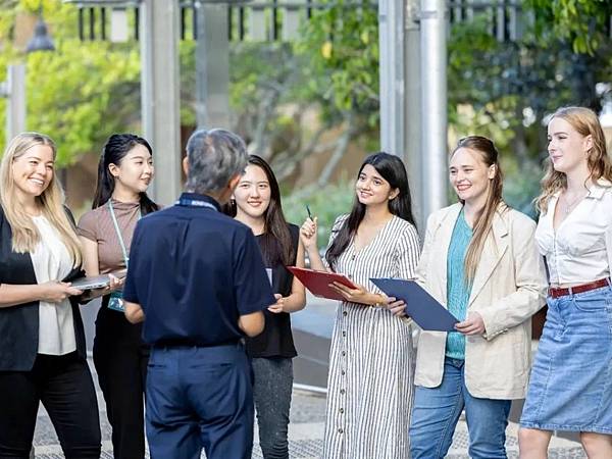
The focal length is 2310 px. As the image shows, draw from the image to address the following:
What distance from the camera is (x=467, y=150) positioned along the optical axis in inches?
396

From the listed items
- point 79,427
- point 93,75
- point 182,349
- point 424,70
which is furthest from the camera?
point 93,75

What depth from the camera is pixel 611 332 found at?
9.66 metres

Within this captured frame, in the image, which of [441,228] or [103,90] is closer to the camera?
[441,228]

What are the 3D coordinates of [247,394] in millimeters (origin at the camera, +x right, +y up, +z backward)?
(-208, -585, -8187)

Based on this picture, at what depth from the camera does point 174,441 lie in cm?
817

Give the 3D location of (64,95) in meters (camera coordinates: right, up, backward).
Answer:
(-4.97, 2.76, -47.54)

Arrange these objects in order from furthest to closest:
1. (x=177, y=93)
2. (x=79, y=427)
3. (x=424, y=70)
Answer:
(x=177, y=93) > (x=424, y=70) > (x=79, y=427)

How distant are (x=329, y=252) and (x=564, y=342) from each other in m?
1.45

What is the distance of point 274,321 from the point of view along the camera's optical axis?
10569 millimetres

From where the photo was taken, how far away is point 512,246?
999 cm

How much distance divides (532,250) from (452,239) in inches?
15.9

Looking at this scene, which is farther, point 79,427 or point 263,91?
point 263,91

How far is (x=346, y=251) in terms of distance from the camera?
10621 mm

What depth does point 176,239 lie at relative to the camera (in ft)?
26.0

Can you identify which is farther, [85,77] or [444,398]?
[85,77]

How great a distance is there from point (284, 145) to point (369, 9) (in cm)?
3058

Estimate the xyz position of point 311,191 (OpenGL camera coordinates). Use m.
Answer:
(0.12, 0.80, -48.45)

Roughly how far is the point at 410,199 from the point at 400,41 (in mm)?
3037

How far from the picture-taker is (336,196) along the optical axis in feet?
144

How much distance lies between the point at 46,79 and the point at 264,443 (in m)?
36.2

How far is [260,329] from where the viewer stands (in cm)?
815

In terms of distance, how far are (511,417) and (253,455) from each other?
2.29m
